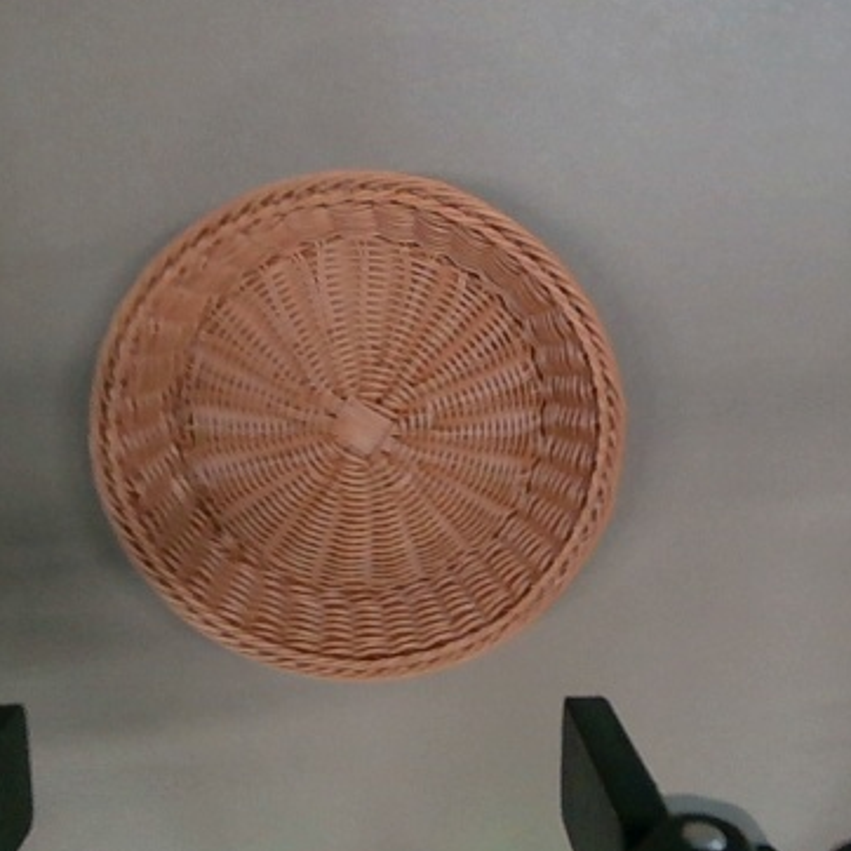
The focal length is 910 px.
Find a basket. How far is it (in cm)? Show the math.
Position in the image: (358, 398)
Edge pixels: (92, 425), (621, 425)
Size in the image = 621 - 92 = 529 px
Real size ≈ 29.0 cm
Depth = focal length · real size / size in the image = 910 · 29.0 / 529 = 49.9 cm
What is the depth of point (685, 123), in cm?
51.9
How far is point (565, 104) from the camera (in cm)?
51.3
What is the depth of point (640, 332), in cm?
55.1
